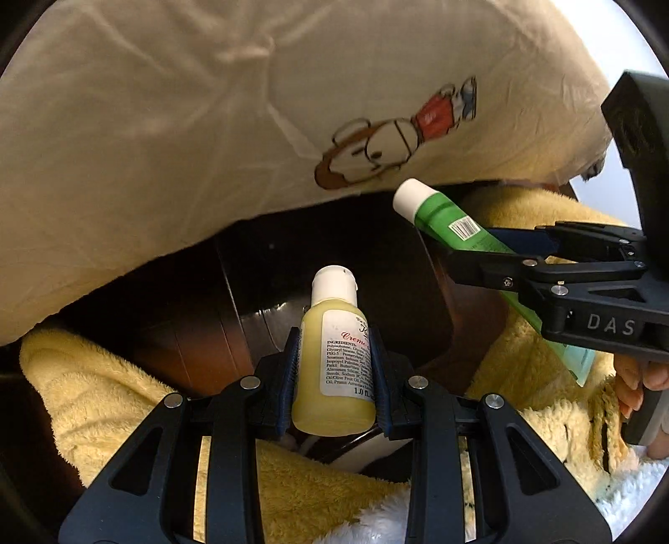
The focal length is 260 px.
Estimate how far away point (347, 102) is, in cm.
10.3
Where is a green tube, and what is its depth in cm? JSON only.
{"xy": [430, 210], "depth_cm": 14.2}
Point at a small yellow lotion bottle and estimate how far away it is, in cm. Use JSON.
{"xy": [333, 403], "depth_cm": 7.4}
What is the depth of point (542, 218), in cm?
29.0
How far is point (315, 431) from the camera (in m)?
0.08
